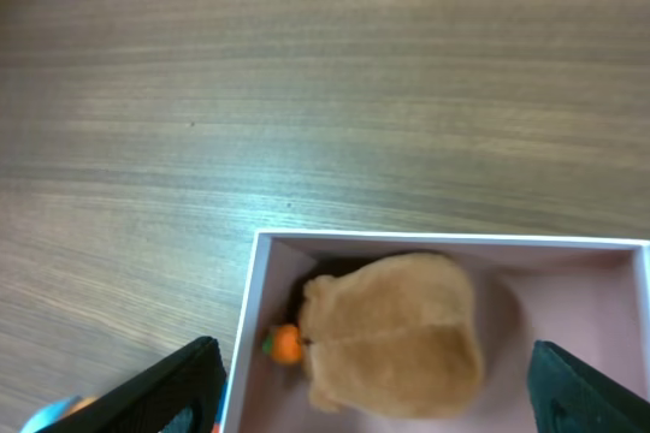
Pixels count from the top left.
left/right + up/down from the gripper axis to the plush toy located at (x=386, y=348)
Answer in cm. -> It's 0.6 cm right and 6.8 cm down.
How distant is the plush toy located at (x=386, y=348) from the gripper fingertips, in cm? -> It measures 10.1 cm.
